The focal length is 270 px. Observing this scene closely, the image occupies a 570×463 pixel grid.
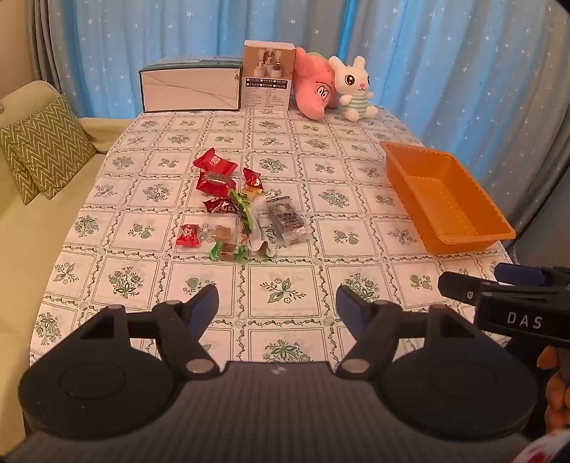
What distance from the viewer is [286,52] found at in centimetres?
58.6

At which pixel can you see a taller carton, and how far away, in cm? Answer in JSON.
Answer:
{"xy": [267, 80], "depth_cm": 63.9}

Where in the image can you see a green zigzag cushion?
(42, 146)

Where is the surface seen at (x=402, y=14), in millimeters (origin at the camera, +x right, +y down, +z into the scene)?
(422, -714, 613)

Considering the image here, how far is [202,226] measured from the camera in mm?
381

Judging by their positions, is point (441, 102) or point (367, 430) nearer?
point (367, 430)

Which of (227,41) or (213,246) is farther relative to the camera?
(227,41)

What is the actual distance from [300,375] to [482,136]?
1.312 meters

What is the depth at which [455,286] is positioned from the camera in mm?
158

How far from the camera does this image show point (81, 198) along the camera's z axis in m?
0.862

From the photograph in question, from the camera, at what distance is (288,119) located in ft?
2.163

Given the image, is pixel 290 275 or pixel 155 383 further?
pixel 290 275

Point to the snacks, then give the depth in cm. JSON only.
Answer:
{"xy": [234, 210], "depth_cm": 40.4}

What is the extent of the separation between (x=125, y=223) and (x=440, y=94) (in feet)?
3.669

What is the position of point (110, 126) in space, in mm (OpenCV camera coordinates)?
(-774, -458, 999)

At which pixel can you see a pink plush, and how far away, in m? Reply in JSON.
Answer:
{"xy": [315, 87], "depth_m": 0.663}

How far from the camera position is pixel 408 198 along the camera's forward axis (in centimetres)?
43.4

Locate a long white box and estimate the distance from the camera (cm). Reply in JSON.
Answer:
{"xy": [188, 89], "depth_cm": 61.2}

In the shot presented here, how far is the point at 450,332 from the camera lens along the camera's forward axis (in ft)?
0.241

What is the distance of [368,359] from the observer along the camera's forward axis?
62 millimetres

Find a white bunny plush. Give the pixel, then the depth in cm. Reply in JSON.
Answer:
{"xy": [352, 89], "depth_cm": 64.2}

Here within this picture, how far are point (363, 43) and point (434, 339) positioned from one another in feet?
3.114

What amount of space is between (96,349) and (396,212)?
0.479 m
